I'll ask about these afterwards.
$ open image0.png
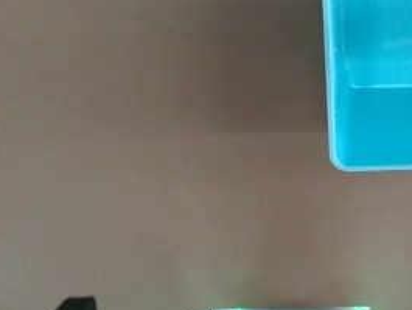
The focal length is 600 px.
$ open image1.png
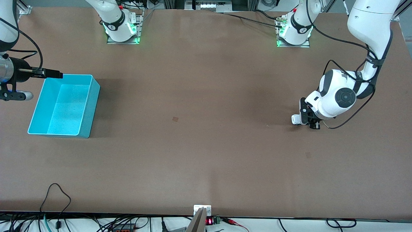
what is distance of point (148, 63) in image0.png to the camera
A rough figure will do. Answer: 0.52 m
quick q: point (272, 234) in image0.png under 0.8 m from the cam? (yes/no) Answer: Yes
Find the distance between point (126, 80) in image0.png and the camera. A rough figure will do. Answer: 0.53 m
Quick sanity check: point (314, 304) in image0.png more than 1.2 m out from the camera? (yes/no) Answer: No
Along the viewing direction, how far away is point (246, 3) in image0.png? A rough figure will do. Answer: 0.47 m
